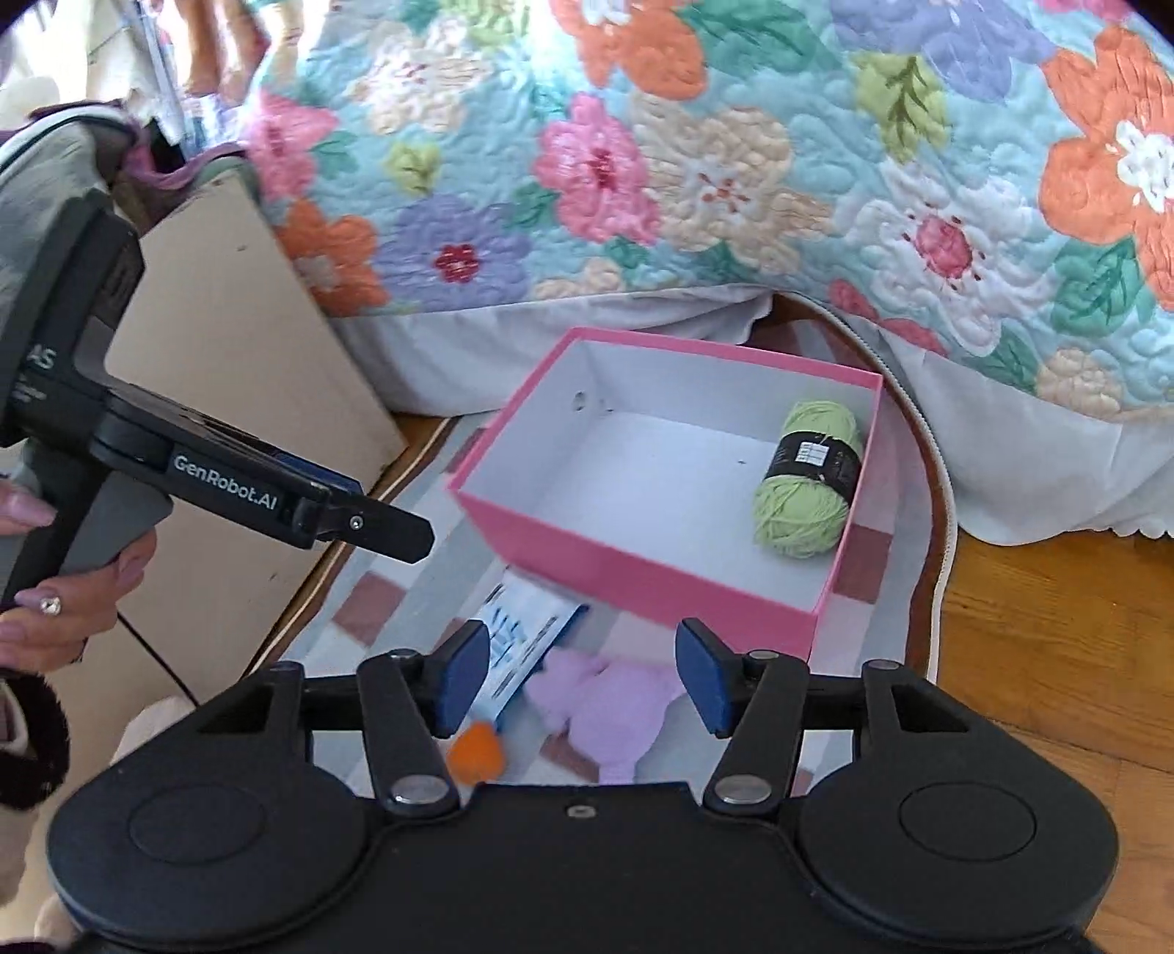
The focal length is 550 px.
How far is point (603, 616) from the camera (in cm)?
43.4
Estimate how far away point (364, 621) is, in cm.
49.5
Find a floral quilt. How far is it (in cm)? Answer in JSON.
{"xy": [960, 173], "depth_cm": 19.8}
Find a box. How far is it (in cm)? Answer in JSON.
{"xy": [613, 481], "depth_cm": 51.5}
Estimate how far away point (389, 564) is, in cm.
53.0
